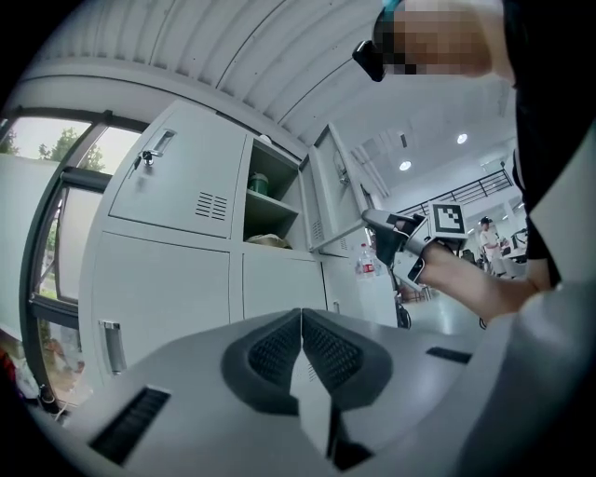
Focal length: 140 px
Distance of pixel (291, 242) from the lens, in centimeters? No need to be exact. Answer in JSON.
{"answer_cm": 59}
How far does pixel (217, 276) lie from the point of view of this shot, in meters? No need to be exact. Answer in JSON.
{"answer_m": 0.26}
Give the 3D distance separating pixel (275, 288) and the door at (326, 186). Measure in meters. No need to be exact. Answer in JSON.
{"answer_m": 0.36}
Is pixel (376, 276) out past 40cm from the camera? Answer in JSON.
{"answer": true}
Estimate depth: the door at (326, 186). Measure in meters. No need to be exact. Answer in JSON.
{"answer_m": 0.46}
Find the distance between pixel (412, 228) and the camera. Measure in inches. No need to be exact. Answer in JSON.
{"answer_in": 8}
